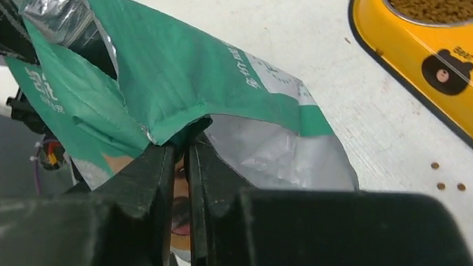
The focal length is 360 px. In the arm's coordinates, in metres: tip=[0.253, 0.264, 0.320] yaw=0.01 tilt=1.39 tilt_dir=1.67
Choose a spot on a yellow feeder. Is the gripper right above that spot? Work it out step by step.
Yellow feeder: at (433, 58)
Going straight down, the gripper lands at: (182, 135)
Gap right in the picture ≈ 0.162 m
Gap up in the picture ≈ 0.162 m
Picture right, in the arm's axes = (cos(yaw), sin(yaw)) = (cos(0.01), sin(0.01)) = (1.000, 0.010)
Picture up, in the arm's axes = (-sin(yaw), cos(yaw)) = (-0.010, 1.000)
Move = gap right × picture right + gap up × picture up = 0.162 × (1.000, 0.010) + 0.162 × (-0.010, 1.000) = (0.160, 0.164) m
New position = tip + move = (0.253, 0.264) + (0.160, 0.164) = (0.413, 0.428) m
Length of the move = √(0.160² + 0.164²) = 0.229 m
Lined up (within 0.02 m)? 0.229 ≥ 0.02, so no
